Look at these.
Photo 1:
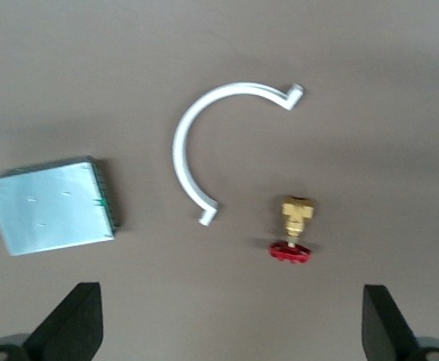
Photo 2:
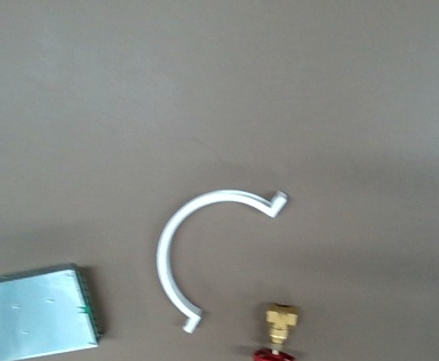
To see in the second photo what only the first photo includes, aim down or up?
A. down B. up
A
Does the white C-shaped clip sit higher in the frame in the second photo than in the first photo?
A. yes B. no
B
